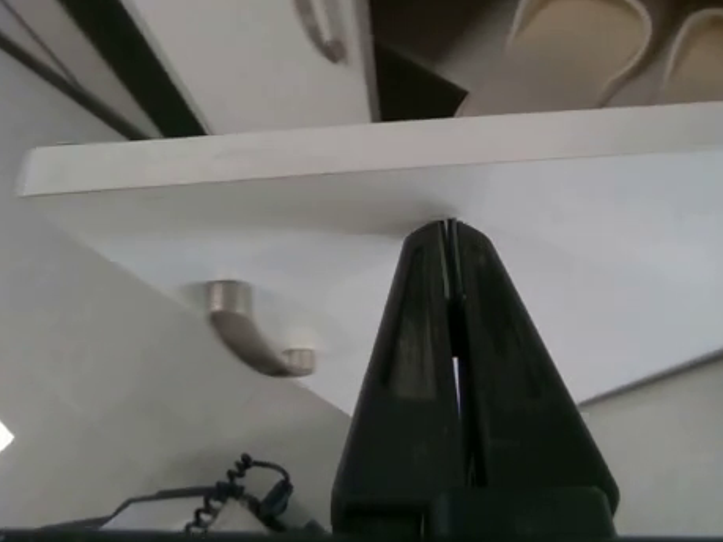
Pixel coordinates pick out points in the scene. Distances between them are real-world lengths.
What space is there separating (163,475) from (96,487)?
0.128 metres

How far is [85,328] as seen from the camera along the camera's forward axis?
1105 mm

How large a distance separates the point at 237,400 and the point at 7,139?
0.838 metres

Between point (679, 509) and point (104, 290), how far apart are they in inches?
45.90

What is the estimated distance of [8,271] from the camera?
1173 millimetres

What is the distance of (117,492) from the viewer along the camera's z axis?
1.003 meters

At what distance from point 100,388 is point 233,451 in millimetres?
305

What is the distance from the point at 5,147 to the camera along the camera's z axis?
1.262 metres

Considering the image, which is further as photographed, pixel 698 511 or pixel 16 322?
pixel 16 322

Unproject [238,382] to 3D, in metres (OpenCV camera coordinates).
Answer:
(-0.234, 0.213, 1.024)

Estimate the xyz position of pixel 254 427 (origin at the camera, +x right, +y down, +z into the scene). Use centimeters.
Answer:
(-19.9, 29.4, 99.6)

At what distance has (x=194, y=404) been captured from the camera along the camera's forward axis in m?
1.027

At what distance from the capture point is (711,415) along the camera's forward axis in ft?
2.876

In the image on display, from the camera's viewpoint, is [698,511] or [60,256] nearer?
[698,511]

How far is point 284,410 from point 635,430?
65.1 cm

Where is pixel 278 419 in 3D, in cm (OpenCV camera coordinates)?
(-15.5, 27.9, 99.2)

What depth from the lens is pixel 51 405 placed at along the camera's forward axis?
3.532ft

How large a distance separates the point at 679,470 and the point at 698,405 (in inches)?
4.92

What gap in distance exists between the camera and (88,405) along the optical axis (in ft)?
3.489

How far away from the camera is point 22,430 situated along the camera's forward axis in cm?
107.1
